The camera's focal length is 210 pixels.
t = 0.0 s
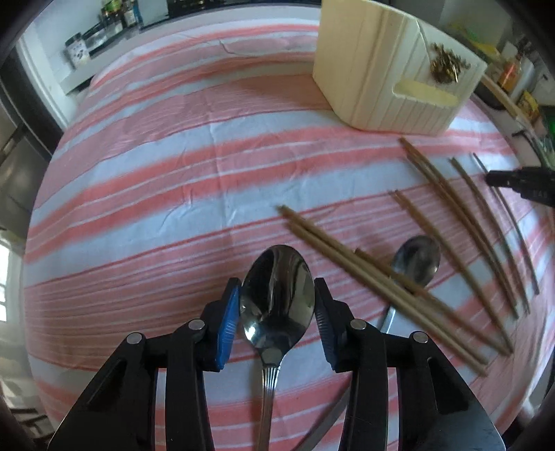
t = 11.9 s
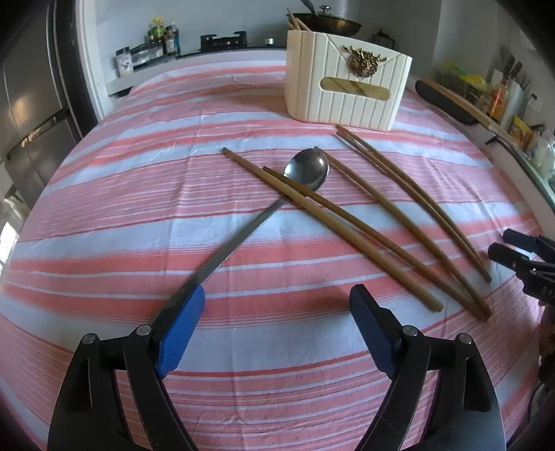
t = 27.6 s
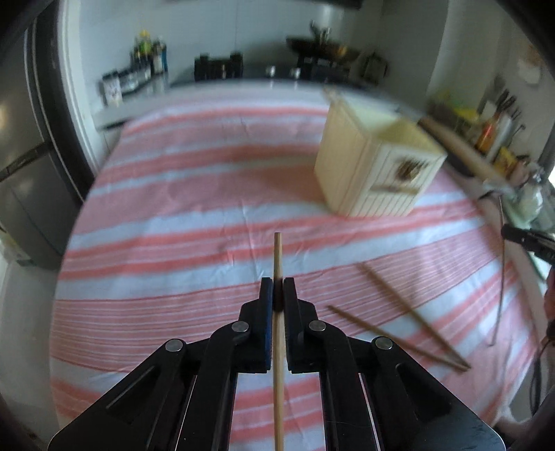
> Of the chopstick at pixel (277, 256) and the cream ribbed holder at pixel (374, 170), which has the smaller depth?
the chopstick
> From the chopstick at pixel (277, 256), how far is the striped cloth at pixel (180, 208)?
19.1 cm
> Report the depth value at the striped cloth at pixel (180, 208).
27.4 cm
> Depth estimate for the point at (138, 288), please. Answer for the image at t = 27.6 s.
19.9 cm
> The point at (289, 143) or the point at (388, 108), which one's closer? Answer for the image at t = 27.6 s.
the point at (289, 143)
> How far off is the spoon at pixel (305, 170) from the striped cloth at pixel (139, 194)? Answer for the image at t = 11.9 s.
15.0 cm
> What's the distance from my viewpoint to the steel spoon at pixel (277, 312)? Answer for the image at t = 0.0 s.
9.2 cm
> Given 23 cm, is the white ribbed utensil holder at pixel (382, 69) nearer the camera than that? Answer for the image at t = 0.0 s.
yes
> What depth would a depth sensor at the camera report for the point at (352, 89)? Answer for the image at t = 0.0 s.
14.8 cm
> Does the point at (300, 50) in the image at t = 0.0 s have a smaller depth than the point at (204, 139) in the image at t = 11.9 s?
no
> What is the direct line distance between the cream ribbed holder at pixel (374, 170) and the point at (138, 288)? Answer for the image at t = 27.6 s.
30.4 cm
